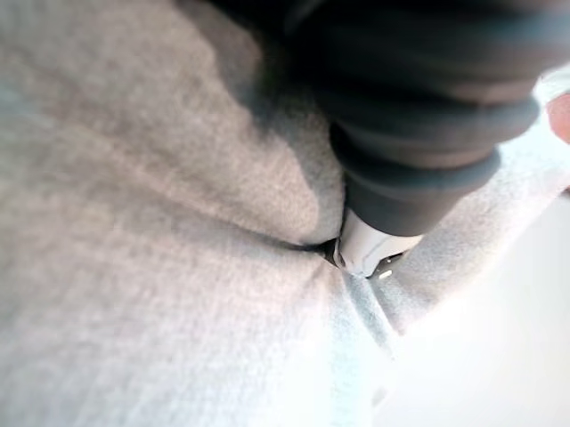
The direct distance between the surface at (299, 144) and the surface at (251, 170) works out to 16 mm.
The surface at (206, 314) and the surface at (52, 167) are 44 mm apart.
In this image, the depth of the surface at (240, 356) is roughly 73 mm.
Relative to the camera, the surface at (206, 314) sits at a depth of 68 mm.
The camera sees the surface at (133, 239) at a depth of 57 mm.
